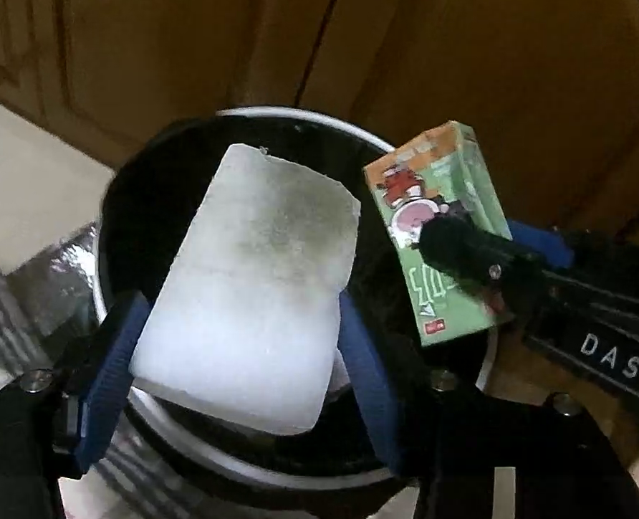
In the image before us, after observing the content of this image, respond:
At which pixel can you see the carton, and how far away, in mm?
(429, 288), 184 mm

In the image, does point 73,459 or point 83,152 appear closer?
point 73,459

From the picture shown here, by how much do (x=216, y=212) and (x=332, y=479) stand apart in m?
0.107

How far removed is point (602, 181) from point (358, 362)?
0.504 metres

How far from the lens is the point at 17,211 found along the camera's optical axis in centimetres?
67.7

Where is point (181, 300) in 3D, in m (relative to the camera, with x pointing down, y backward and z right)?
(0.011, -0.106, -0.034)

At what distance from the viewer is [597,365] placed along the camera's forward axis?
3.93 inches

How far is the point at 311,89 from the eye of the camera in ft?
1.611

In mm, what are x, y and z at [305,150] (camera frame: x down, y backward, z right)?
(-67, -268, -8)

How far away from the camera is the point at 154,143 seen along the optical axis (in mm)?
191

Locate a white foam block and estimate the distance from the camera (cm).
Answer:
[253,280], 11.5 cm

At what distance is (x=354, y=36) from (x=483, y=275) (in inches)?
14.11

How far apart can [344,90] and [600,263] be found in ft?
1.241

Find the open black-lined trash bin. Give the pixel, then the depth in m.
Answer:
(317, 477), 0.151 m

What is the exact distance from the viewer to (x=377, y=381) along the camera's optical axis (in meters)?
0.086

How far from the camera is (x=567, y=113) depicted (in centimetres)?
41.1

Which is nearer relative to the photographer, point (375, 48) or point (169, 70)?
point (375, 48)

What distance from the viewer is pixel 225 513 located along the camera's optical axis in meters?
0.173

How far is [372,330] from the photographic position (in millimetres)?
101

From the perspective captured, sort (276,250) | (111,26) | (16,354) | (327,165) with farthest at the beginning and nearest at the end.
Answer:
(111,26) → (327,165) → (16,354) → (276,250)
